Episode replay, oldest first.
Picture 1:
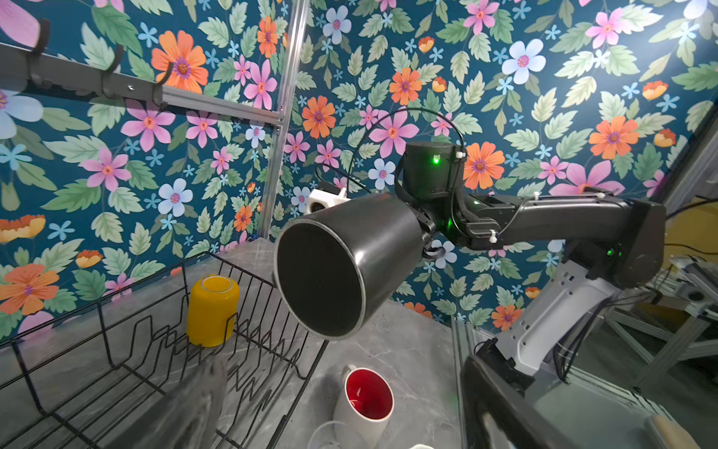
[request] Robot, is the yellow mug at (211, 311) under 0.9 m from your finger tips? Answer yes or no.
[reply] Yes
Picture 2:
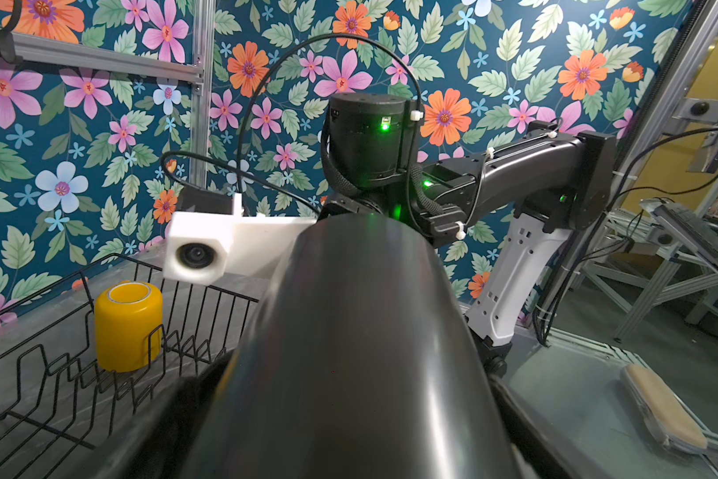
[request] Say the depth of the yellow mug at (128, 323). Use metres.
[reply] 0.403
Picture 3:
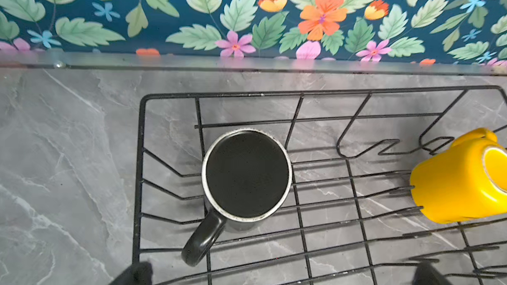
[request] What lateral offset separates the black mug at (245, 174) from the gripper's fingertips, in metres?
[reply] left: 0.031
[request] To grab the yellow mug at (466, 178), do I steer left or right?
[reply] right
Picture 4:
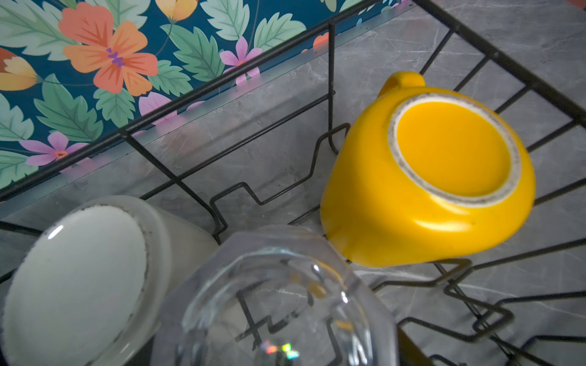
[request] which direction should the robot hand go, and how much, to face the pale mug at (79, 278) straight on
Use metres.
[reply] left: 0.093, up: 0.008
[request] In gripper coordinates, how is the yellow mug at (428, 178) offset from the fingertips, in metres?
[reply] right: 0.060, up: 0.053, forward: 0.012
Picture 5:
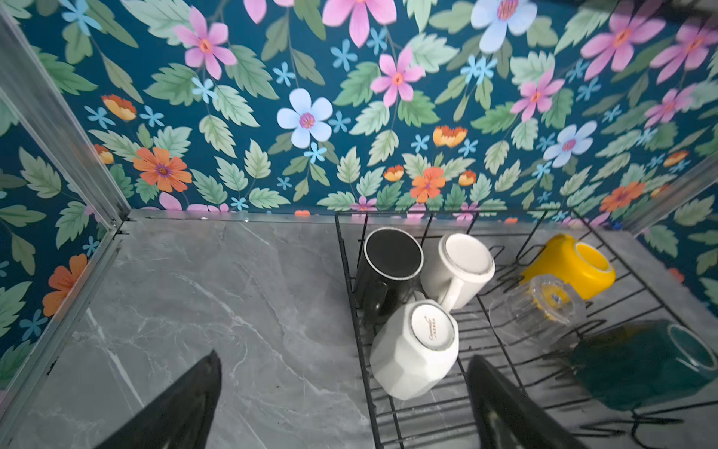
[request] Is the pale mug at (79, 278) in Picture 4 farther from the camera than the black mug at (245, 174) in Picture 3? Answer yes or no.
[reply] No
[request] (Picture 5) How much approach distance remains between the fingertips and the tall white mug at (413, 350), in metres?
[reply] 0.103
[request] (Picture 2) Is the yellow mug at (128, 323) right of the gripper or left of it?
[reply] left
